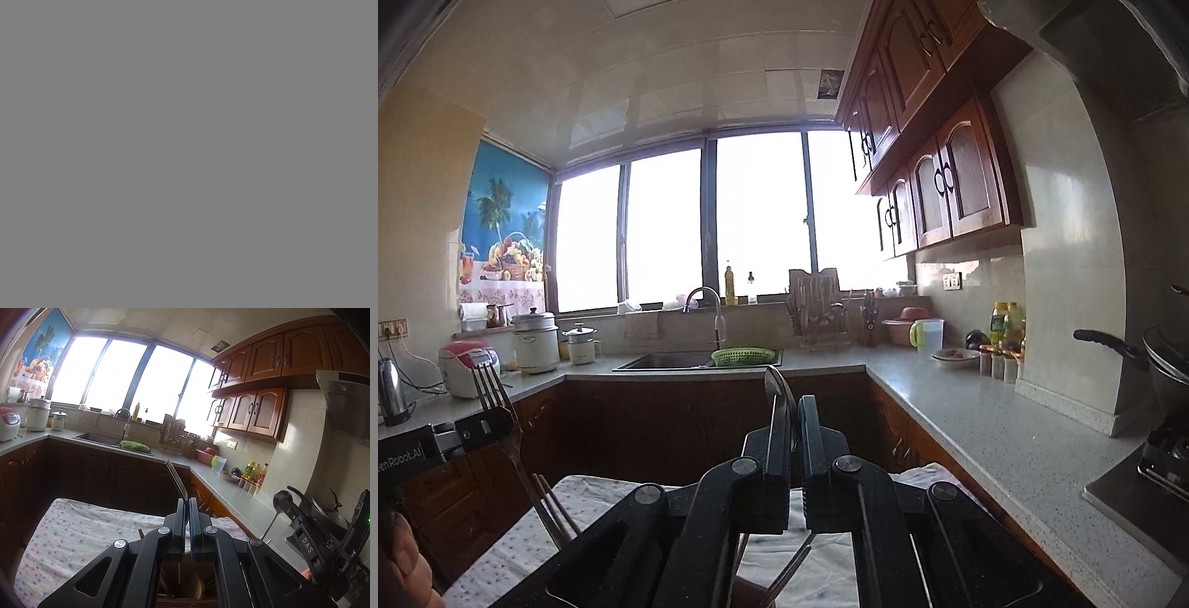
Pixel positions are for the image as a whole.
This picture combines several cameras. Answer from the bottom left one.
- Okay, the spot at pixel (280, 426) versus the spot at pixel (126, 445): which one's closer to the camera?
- The spot at pixel (280, 426)
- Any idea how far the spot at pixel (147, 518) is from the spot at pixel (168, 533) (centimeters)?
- 46.3 cm
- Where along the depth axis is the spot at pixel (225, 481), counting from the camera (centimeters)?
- 122.4 cm
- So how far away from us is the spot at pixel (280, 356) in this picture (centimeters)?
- 72.6 cm
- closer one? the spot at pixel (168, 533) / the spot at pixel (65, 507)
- The spot at pixel (168, 533)
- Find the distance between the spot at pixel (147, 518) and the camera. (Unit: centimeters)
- 49.1 cm
